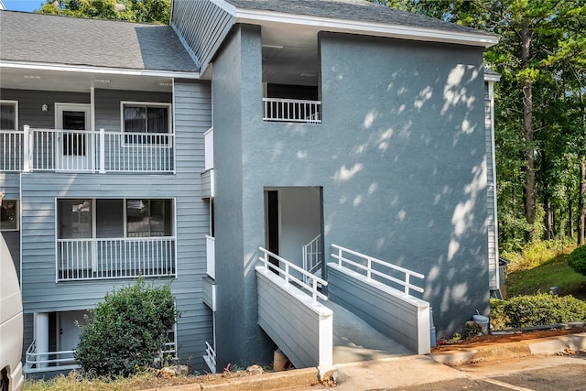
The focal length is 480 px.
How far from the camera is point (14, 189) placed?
36.6ft

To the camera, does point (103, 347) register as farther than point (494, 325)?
No

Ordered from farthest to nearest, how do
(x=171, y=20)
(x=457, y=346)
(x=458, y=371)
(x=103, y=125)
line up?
(x=171, y=20), (x=103, y=125), (x=457, y=346), (x=458, y=371)

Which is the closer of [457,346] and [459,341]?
[457,346]

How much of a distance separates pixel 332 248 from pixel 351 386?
3.96 metres

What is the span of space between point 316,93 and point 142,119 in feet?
16.3

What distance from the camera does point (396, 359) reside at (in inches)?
249

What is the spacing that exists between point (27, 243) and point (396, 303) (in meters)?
8.42

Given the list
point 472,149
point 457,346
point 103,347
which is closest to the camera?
point 457,346

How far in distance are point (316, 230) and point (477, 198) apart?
416 centimetres

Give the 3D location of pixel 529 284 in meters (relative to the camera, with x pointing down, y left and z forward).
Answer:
(3.11, -8.28, 16.70)

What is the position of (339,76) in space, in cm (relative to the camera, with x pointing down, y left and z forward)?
(-237, -92, 952)

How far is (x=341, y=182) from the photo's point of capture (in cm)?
946

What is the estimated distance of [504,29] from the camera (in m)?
21.6

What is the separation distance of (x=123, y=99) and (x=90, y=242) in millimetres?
3928

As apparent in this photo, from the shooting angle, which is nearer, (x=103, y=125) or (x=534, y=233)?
(x=103, y=125)

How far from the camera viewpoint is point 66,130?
39.0 feet

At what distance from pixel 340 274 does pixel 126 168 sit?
6.77 metres

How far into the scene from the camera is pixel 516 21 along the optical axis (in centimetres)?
2003

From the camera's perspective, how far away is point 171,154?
12477 millimetres

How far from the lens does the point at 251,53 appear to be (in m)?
9.10

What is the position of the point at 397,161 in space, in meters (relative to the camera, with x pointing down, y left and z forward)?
(-0.70, -2.16, 9.86)

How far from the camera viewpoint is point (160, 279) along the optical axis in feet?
38.2
